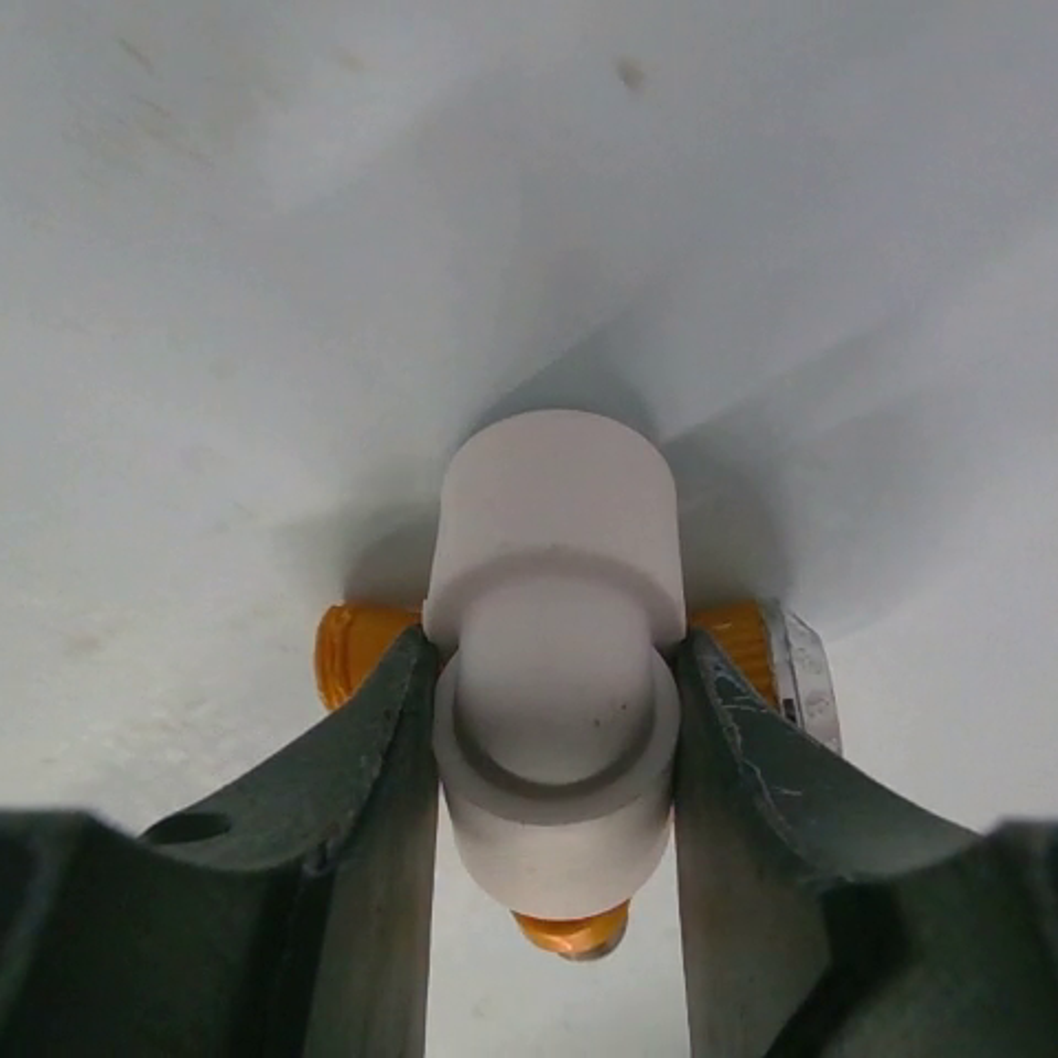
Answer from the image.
the white fitting real-world length (millimetres) = 71
the white fitting width, estimated (millimetres) = 28
the white fitting depth estimate (millimetres) = 124
